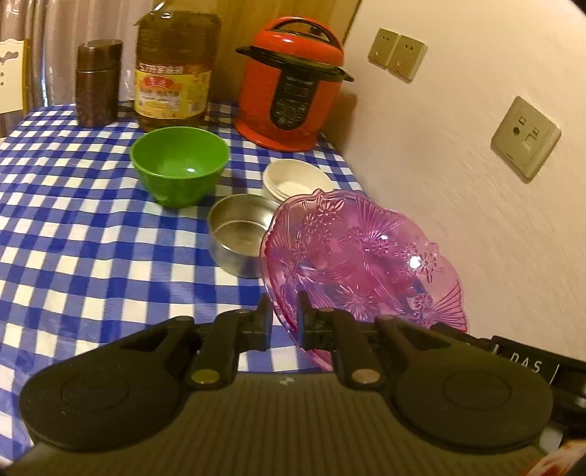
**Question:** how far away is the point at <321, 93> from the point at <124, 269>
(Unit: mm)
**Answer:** 462

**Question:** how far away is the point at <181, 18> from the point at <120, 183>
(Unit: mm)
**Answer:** 317

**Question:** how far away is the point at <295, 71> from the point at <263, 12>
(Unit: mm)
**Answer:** 257

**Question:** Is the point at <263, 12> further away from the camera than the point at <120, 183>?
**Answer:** yes

